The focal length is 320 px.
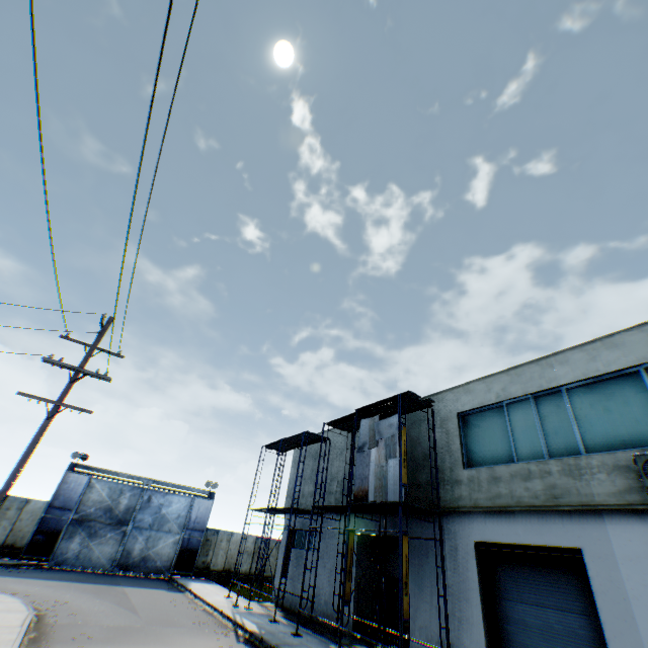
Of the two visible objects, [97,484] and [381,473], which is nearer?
[381,473]

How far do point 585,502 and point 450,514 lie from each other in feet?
16.5

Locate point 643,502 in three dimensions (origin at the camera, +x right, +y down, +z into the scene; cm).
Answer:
(844, 472, 856)

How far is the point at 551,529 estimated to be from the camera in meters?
10.1

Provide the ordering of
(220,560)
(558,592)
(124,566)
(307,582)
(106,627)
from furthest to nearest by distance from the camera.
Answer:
(220,560)
(124,566)
(307,582)
(106,627)
(558,592)

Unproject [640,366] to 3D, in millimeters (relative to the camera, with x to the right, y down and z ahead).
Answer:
(9644, 1281, 9875)

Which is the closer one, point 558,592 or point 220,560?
point 558,592

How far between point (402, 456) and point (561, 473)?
5104 millimetres

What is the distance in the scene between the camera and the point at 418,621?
12.4 m

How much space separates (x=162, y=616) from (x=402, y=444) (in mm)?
12822

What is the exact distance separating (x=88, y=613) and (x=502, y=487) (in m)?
16.7

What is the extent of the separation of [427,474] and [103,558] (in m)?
24.9

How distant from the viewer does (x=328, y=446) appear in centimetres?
2216

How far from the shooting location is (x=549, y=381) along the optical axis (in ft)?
38.7

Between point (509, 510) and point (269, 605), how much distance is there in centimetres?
1564

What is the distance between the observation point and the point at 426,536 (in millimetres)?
13539

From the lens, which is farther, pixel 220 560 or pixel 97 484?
pixel 220 560

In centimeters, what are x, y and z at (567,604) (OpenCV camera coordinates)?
(702, 810, 934)

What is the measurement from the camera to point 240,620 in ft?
47.3

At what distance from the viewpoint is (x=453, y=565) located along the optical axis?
39.9 feet

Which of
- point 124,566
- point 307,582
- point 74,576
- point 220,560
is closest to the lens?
point 307,582

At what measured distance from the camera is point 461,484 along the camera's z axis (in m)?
13.0

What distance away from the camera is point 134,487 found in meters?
26.4
